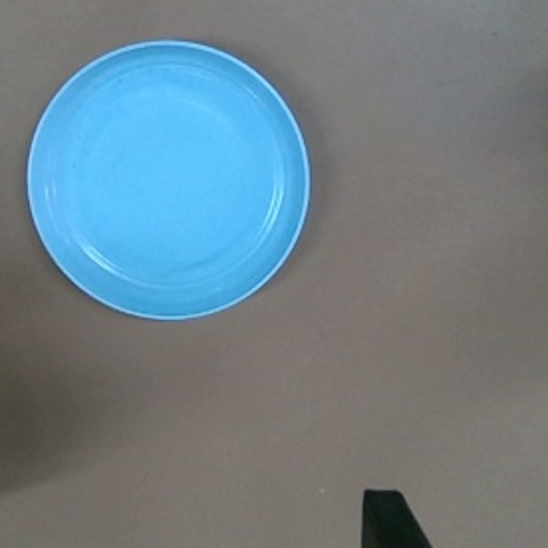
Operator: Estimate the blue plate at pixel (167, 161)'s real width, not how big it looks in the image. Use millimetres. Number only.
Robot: 199
